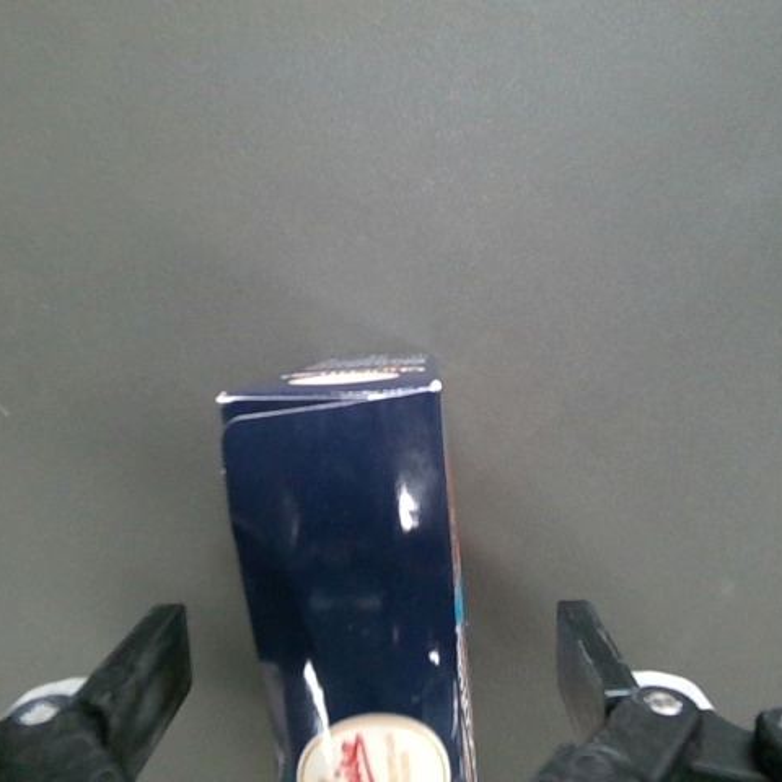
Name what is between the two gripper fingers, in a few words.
a dark blue box

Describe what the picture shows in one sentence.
A glossy dark blue box with a cream oval label lies on a plain grey surface, with black gripper fingers on either side of it.

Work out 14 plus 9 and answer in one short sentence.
14 plus 9 is 23.

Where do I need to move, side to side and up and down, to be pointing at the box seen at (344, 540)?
The offset is 0.1 cm left and 3.3 cm up.

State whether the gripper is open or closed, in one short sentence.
The gripper is open.

